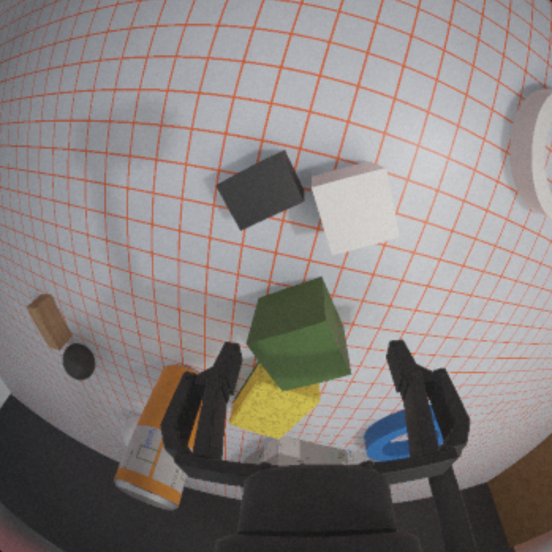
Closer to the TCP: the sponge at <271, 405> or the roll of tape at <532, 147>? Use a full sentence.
Of the sponge at <271, 405> and the roll of tape at <532, 147>, the one the claw is nearest to is the sponge.
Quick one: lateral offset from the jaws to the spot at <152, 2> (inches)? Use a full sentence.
The lateral move that lines the hand up with the spot at <152, 2> is 4.2 inches to the left.
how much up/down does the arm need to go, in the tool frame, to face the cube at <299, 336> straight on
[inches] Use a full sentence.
Seen from the wrist camera, the cube at <299, 336> sits off the gripper axis vertically, at 0.6 inches up.
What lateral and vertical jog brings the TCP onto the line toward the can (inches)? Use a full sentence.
For the TCP to aim directly at the can, the required in-plane correction is 4.8 inches to the left and 2.8 inches down.
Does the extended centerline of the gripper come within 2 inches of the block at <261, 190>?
nope
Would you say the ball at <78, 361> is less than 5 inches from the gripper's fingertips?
nope
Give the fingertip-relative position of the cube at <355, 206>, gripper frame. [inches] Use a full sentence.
For the jaws to reach the cube at <355, 206>, they need to travel 0.8 inches to the right, 3.3 inches up and 0.3 inches forward.
